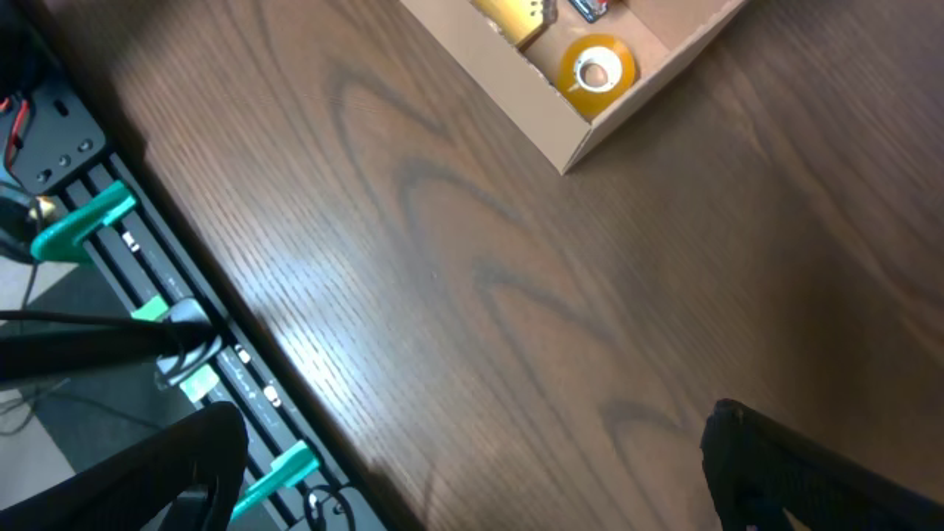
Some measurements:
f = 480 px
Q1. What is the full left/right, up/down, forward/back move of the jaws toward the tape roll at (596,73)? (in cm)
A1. 9.5cm right, then 5.2cm up, then 31.6cm forward

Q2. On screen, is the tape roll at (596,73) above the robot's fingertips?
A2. yes

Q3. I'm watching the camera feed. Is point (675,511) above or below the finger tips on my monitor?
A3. below

